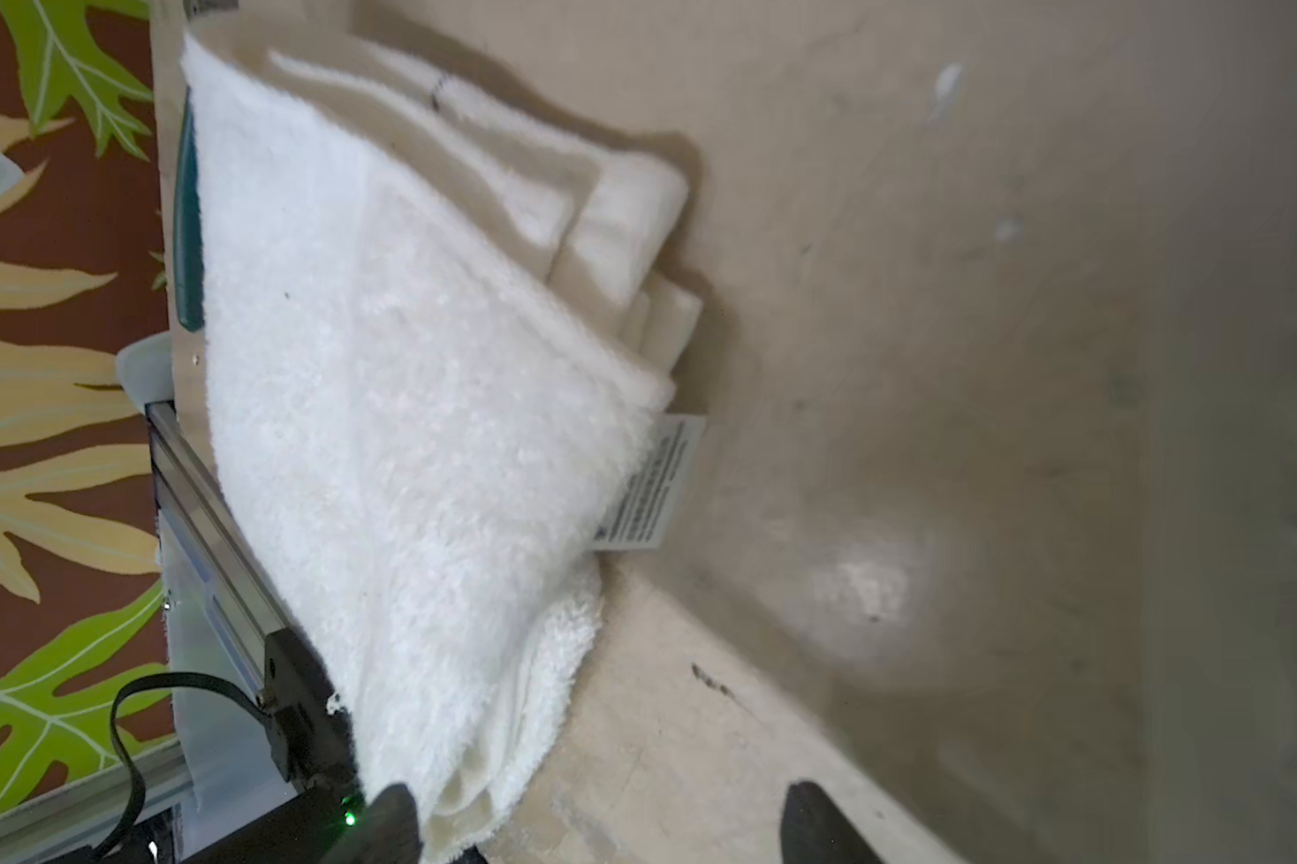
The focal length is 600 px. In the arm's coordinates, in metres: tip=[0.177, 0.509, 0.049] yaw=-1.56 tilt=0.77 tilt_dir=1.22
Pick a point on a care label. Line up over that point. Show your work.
Care label: pixel (638, 520)
Where the gripper would land: (724, 711)
Offset right in the image ≈ -0.018 m
Offset up in the image ≈ 0.036 m
Image right, in the arm's axes = (cos(yaw), sin(yaw)) = (cos(-1.56), sin(-1.56)) = (0.011, -1.000)
Image up, in the arm's axes = (-sin(yaw), cos(yaw)) = (1.000, 0.011)
Move = offset right * image right + offset up * image up = -0.018 * (0.011, -1.000) + 0.036 * (1.000, 0.011) = (0.036, 0.018) m
Target = tip + move = (0.177, 0.509) + (0.036, 0.018) = (0.213, 0.527) m
Length of the move = sqrt(0.036^2 + 0.018^2) = 0.040 m
Lined up to begin with (within 0.02 m)? 0.040 >= 0.02, so no
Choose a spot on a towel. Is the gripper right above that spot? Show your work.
Towel: pixel (450, 326)
Where the gripper would land: (724, 711)
Offset right in the image ≈ -0.044 m
Offset up in the image ≈ 0.071 m
Image right, in the arm's axes = (cos(yaw), sin(yaw)) = (cos(-1.56), sin(-1.56)) = (0.011, -1.000)
Image up, in the arm's axes = (-sin(yaw), cos(yaw)) = (1.000, 0.011)
Move = offset right * image right + offset up * image up = -0.044 * (0.011, -1.000) + 0.071 * (1.000, 0.011) = (0.071, 0.045) m
Target = tip + move = (0.177, 0.509) + (0.071, 0.045) = (0.248, 0.554) m
Length of the move = sqrt(0.071^2 + 0.045^2) = 0.084 m
Lined up (within 0.02 m)? 0.084 >= 0.02, so no
